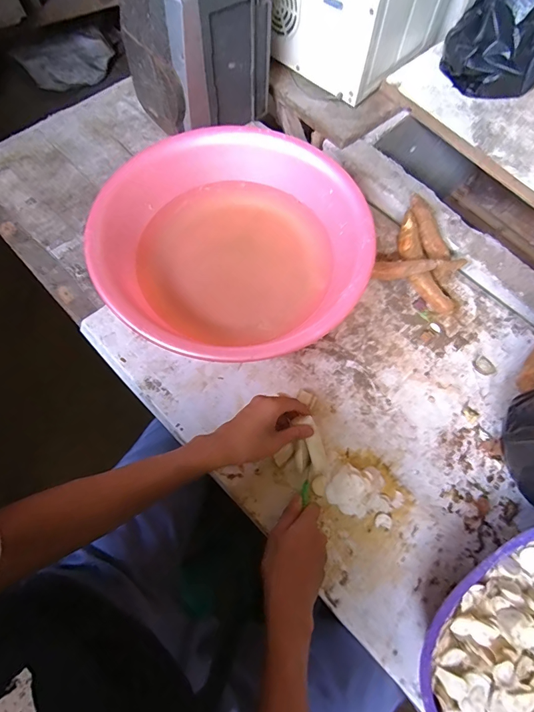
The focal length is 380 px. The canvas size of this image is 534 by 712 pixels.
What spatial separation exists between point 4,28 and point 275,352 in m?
1.902

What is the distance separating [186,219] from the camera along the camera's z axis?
2.217 ft

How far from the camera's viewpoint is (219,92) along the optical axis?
2.359 feet

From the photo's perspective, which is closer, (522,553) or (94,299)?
(522,553)

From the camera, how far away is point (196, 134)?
643mm

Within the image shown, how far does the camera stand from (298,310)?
611 mm

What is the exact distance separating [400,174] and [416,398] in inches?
18.19

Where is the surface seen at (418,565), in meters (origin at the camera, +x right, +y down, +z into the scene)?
(0.202, 0.279, 0.506)

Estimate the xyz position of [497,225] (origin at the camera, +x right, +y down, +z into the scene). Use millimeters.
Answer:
(869, -490, 1430)

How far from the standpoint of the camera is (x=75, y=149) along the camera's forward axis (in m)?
0.768

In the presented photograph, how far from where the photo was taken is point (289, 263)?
2.162 feet

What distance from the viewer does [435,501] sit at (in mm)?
537

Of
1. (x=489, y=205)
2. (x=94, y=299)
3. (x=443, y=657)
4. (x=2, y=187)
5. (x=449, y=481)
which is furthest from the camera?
(x=489, y=205)

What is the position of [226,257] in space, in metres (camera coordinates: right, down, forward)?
(-0.072, -0.173, 0.667)

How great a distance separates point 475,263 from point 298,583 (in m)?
0.606

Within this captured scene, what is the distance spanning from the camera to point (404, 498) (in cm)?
53.3

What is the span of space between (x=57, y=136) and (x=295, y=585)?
36.40 inches

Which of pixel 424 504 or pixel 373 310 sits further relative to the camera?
pixel 373 310

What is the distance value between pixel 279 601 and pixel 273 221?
58.1 cm

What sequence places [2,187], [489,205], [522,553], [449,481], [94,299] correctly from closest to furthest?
[522,553], [449,481], [94,299], [2,187], [489,205]

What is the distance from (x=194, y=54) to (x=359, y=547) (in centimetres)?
81.2

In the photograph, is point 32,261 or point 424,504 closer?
point 424,504

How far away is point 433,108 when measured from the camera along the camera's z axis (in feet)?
2.510
